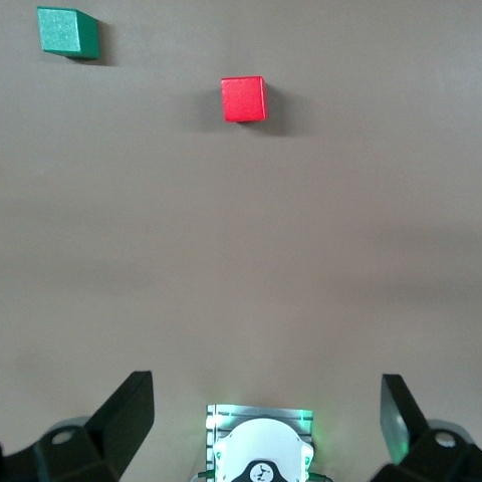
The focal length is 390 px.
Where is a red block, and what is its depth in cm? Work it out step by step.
Pixel: (245, 98)
Edge pixels: (242, 77), (245, 122)
Size in the image = √((245 - 242)² + (122 - 77)²) = 45 px
Physical size ≈ 5.3 cm
Depth = focal length · physical size / size in the image = 390 · 5.3 / 45 = 45.9 cm
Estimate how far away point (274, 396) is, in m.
0.702
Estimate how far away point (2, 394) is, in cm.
69.1
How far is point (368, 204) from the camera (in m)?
0.598
